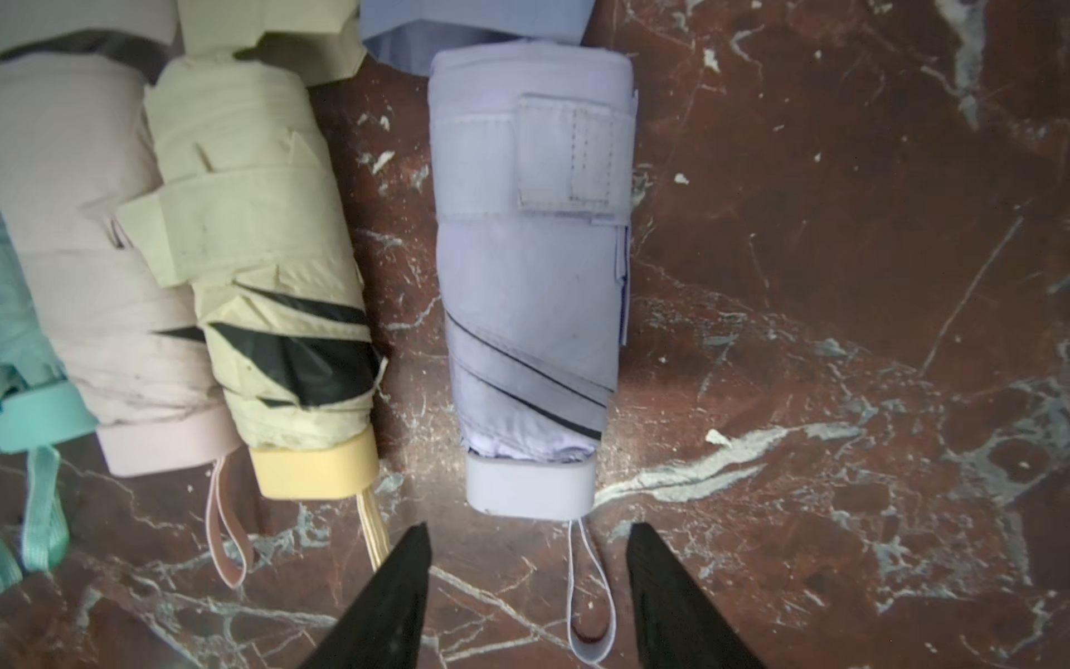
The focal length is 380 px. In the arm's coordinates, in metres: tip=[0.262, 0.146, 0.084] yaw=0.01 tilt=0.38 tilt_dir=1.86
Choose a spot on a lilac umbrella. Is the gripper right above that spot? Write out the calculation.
Lilac umbrella: at (530, 291)
Spot straight below the gripper: (542, 459)
Error right in the picture ≈ -0.004 m
Error up in the picture ≈ 0.059 m
Picture right, in the arm's axes = (cos(yaw), sin(yaw)) = (cos(0.01), sin(0.01)) = (1.000, 0.010)
Picture up, in the arm's axes = (-sin(yaw), cos(yaw)) = (-0.010, 1.000)
Move = error right × picture right + error up × picture up = -0.004 × (1.000, 0.010) + 0.059 × (-0.010, 1.000) = (-0.005, 0.059) m
New position = tip + move = (0.262, 0.146) + (-0.005, 0.059) = (0.257, 0.205) m
Length of the move = √((-0.005)² + 0.059²) = 0.059 m
Lined up (within 0.02 m)? 0.059 ≥ 0.02, so no
